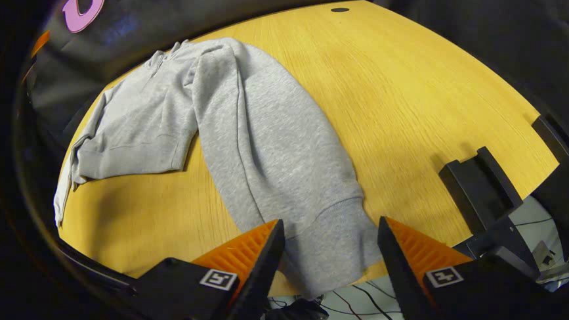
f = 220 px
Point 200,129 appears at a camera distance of 26cm.
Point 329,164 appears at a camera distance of 19cm.
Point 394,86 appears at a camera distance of 23cm.
